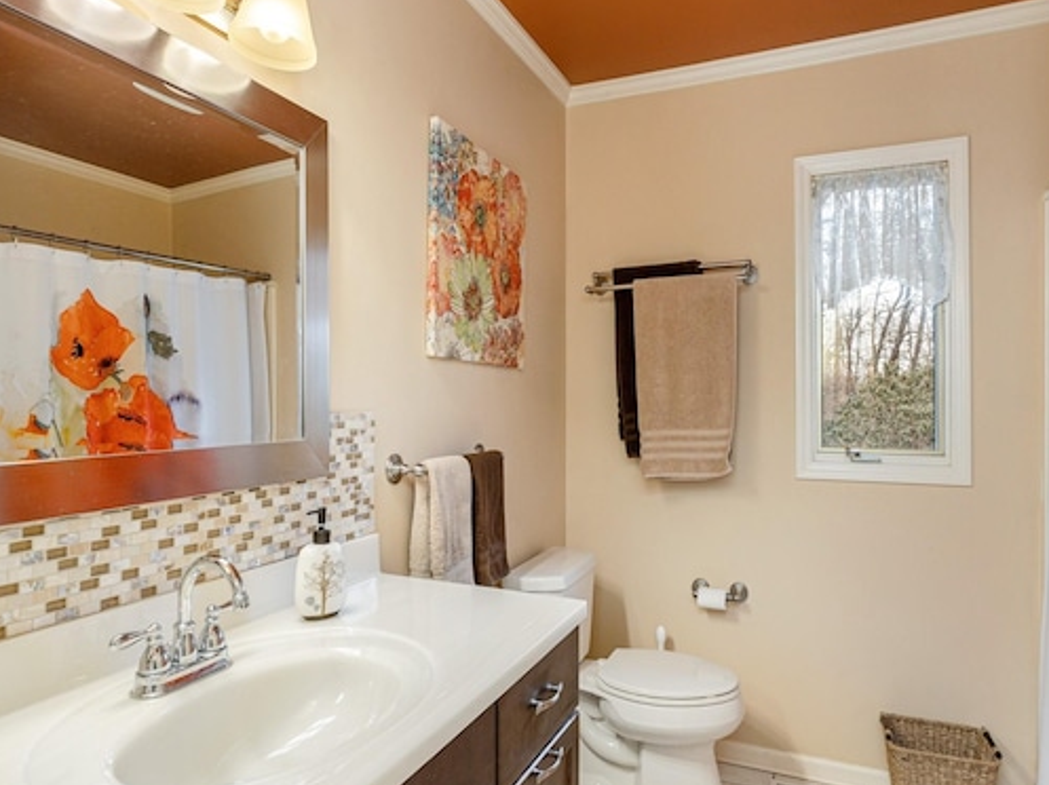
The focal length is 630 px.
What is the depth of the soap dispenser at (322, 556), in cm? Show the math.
Edge pixels: (318, 507), (318, 620)
Actual size ≈ 20.4 cm
Size in pixels = 620 − 507 = 113 px
Depth = focal length × actual size / size in pixels = 630 × 20.4 / 113 = 113.7 cm
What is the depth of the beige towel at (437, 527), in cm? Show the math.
Edge pixels: (440, 456), (442, 580)
Actual size ≈ 30.0 cm
Size in pixels = √((442 − 440)² + (580 − 456)²) = 124 px
Depth = focal length × actual size / size in pixels = 630 × 30.0 / 124 = 152.4 cm
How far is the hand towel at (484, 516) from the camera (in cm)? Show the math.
Edge pixels: (481, 446), (491, 586)
Actual size ≈ 37.4 cm
Size in pixels = √((491 − 481)² + (586 − 446)²) = 140 px
Depth = focal length × actual size / size in pixels = 630 × 37.4 / 140 = 168.3 cm
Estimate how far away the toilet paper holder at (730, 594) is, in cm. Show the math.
Edge pixels: (691, 589), (748, 595)
Actual size ≈ 20.6 cm
Size in pixels = √((748 − 691)² + (595 − 589)²) = 57 px
Depth = focal length × actual size / size in pixels = 630 × 20.6 / 57 = 227.7 cm
